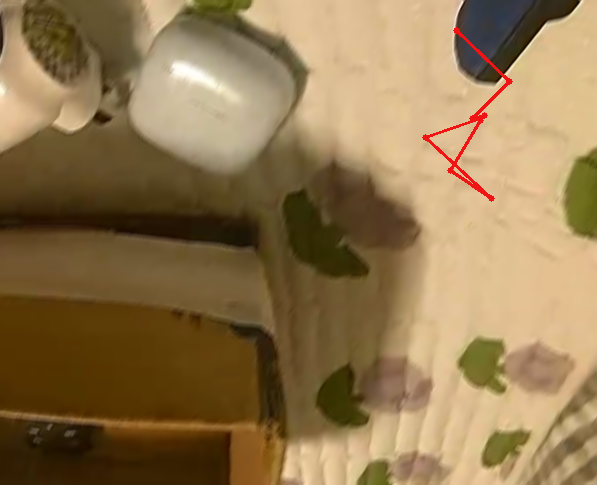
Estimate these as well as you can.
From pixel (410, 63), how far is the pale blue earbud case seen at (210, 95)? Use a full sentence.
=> In the real scene, pixel (410, 63) and the pale blue earbud case seen at (210, 95) are separated by 6.0 cm, point to point.
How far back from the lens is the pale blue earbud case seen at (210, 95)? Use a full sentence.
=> The pale blue earbud case seen at (210, 95) sits 16.2 cm from the camera.
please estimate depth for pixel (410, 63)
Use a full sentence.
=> Relative to the camera, pixel (410, 63) sits at a depth of 14.7 cm.
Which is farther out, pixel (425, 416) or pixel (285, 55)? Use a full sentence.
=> Between pixel (425, 416) and pixel (285, 55), the object deeper in the scene is pixel (425, 416).
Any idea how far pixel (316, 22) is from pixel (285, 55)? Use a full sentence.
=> Between pixel (316, 22) and pixel (285, 55), the distance is 1.8 cm.
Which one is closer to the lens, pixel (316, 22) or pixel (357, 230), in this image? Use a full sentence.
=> In the comparison between pixel (316, 22) and pixel (357, 230), the closer to the camera is pixel (316, 22).
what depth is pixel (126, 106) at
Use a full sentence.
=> From where the picture was taken, pixel (126, 106) is about 18.6 cm away.
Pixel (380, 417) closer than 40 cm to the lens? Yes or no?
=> Yes.
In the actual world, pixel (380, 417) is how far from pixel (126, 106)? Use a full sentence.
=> In the real scene, pixel (380, 417) and pixel (126, 106) are separated by 21.5 cm, point to point.
